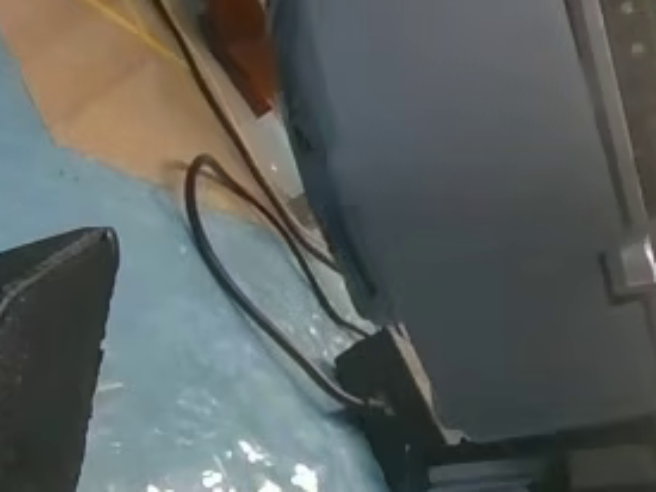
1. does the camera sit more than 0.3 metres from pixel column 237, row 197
Yes.
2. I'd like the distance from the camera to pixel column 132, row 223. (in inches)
Maybe 18.2 inches.
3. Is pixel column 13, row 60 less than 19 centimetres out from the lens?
No.
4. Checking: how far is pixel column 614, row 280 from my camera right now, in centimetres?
Looks like 10.8 centimetres.
